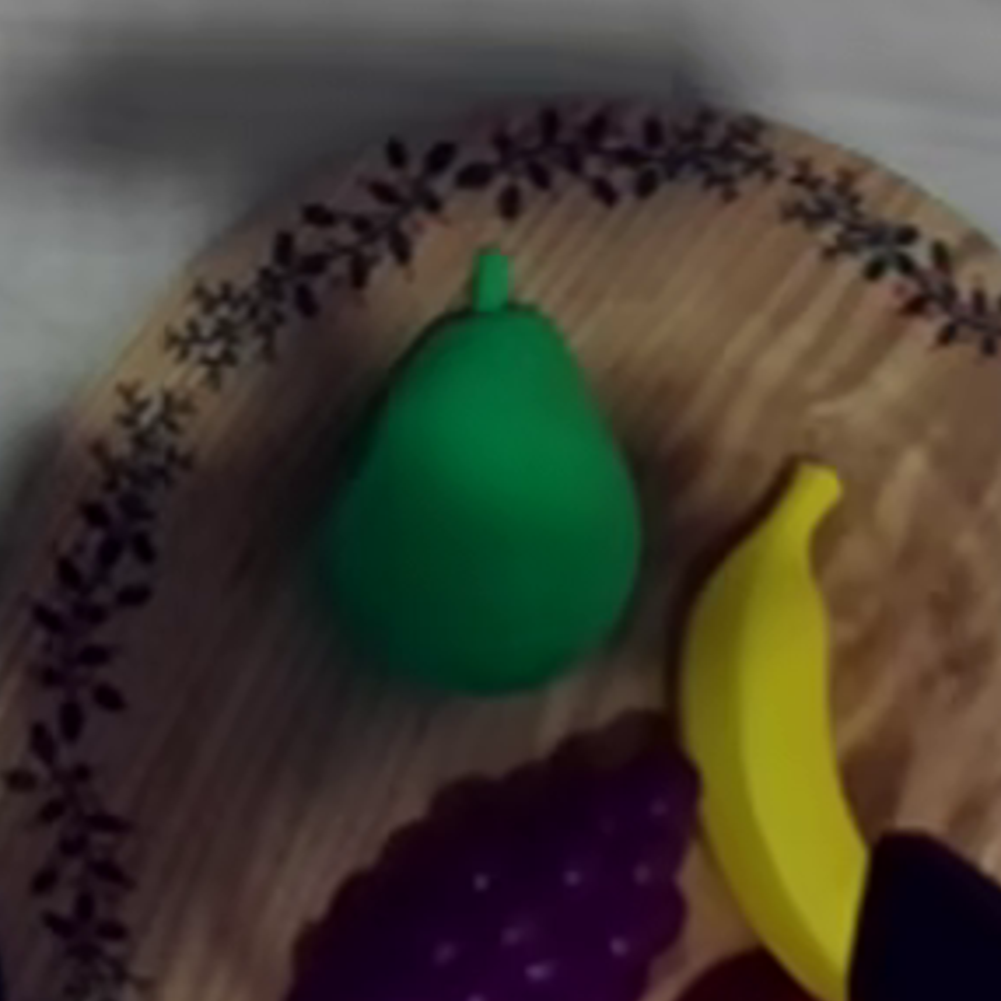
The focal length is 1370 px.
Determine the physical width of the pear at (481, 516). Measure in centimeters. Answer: Probably around 6 centimeters.
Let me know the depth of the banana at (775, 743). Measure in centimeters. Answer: Depth: 28 centimeters.
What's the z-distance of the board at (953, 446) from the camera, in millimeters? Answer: Looks like 316 millimeters.
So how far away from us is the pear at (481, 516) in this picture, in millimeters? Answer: Roughly 246 millimeters from the viewpoint.
